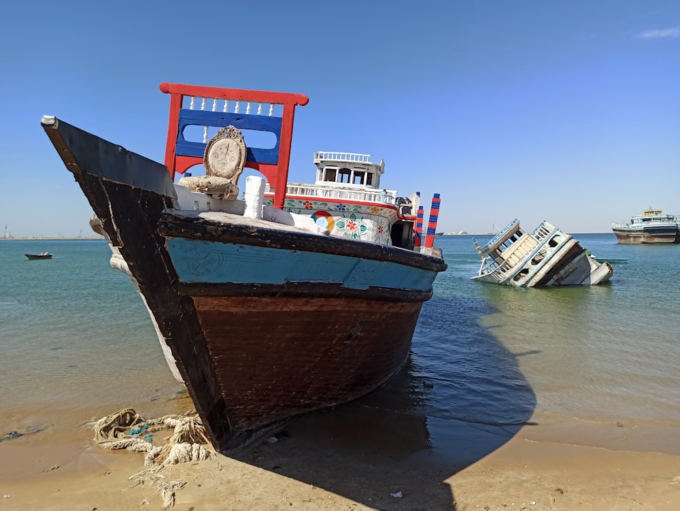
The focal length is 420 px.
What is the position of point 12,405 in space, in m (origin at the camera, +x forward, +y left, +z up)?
(6.43, 5.02, -2.29)

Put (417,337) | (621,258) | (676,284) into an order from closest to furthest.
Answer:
(417,337)
(676,284)
(621,258)

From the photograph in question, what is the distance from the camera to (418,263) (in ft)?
19.1

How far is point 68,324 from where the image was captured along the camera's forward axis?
42.1 feet

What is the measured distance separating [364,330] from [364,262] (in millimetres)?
994

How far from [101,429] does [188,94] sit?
4.22 meters

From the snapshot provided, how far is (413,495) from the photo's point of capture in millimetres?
4039

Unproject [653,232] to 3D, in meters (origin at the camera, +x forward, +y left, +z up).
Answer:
(68.06, -50.91, 3.75)

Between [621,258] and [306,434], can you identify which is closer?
[306,434]

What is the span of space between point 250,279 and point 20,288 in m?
24.1

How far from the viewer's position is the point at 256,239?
3.63 metres

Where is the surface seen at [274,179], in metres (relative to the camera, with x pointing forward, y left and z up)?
(4.91, 0.77, 0.88)

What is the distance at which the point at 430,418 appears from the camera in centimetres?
606

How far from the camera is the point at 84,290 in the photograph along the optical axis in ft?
70.2

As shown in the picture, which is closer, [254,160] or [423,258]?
[254,160]

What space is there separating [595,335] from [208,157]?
12.0 metres

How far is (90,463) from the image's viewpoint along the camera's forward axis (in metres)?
4.57

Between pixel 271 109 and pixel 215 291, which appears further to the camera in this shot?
pixel 271 109

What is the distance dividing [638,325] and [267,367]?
13.3m

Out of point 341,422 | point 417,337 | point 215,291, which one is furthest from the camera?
point 417,337

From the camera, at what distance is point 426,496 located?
4.04 meters

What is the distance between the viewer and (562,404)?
6793 millimetres

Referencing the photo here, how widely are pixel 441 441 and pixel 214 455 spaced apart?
2.76 metres
